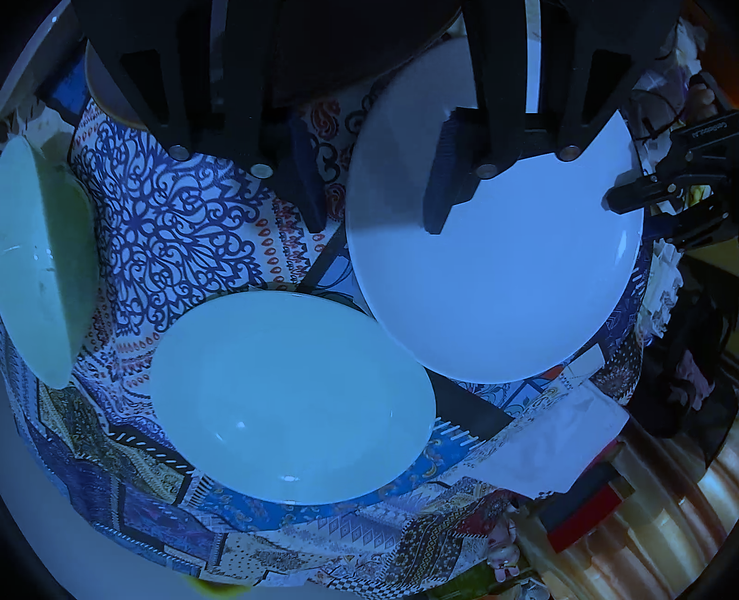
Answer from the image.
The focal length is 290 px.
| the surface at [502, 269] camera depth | 5.8in |
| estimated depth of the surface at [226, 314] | 5.0in |
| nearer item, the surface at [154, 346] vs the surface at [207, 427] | The surface at [154, 346] |
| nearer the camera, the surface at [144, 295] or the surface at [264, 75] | The surface at [264, 75] |
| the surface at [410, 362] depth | 5.9in |
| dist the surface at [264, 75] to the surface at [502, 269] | 5.6in |
